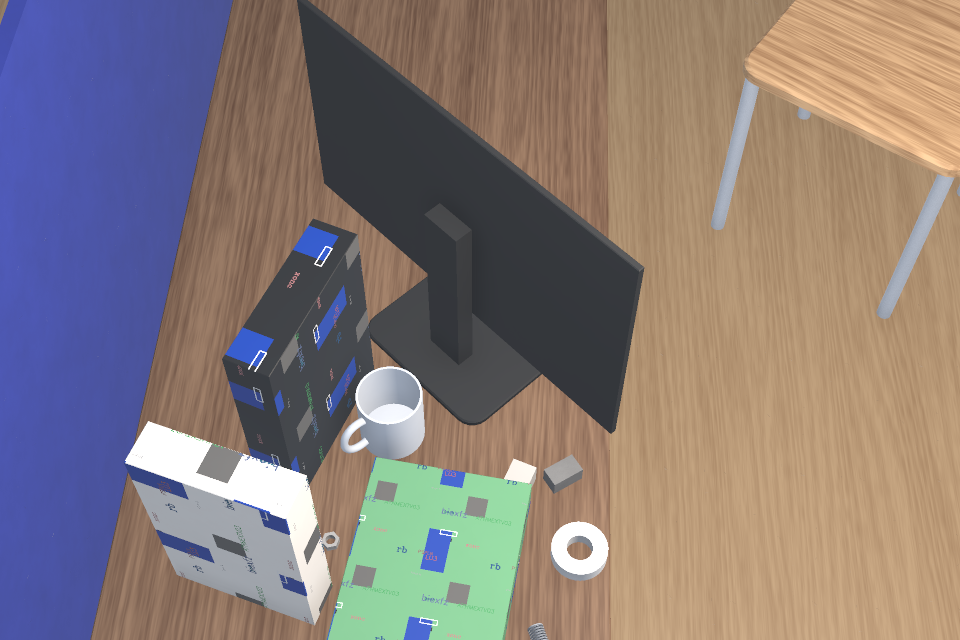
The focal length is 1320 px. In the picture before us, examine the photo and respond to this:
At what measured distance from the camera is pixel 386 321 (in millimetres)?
1785

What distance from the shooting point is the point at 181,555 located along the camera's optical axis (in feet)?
5.00

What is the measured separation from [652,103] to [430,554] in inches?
64.59

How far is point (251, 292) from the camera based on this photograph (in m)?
1.82

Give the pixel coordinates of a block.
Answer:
[562, 474]

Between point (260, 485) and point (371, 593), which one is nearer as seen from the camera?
point (260, 485)

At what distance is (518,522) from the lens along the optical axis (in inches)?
61.80

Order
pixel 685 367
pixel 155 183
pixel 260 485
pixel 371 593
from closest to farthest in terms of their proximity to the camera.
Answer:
pixel 260 485 → pixel 371 593 → pixel 155 183 → pixel 685 367

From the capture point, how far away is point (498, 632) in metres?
1.49

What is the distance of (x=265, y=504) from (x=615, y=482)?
46.67 inches

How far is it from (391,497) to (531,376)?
0.27 m

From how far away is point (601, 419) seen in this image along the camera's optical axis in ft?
5.17

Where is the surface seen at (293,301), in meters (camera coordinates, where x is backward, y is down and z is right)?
(-1.452, -0.020, -0.206)

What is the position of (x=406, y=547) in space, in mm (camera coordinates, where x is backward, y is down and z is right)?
(-1551, 268, -87)

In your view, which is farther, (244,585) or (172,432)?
(244,585)

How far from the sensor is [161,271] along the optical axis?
80.82 inches

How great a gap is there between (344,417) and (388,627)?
0.31 meters

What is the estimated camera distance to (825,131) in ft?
9.47
